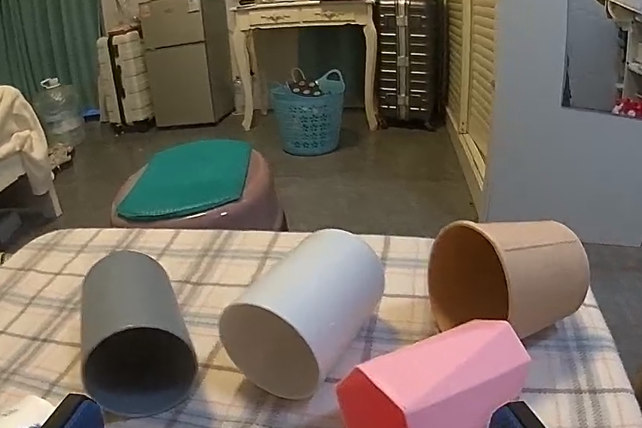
Tell me whether the grey cylindrical cup near (137,353) has to head closer to the camera or farther from the camera to reach the pink hexagonal cup near (413,404).
Answer:
Closer
To get to the grey cylindrical cup near (137,353) in this view, which way must the pink hexagonal cup near (413,404) slide, left or right?
Answer:
Left
answer left or right: which way must the brown cup near (525,274) move to be horizontally centred in the image?
Answer:
Left
The brown cup near (525,274) is where the white cup near (288,329) has to end up. Which way does it move, left or right?
Answer:
Right
In the picture, does the path from the brown cup near (525,274) to the grey cylindrical cup near (137,353) go down or up?
Answer:
Down
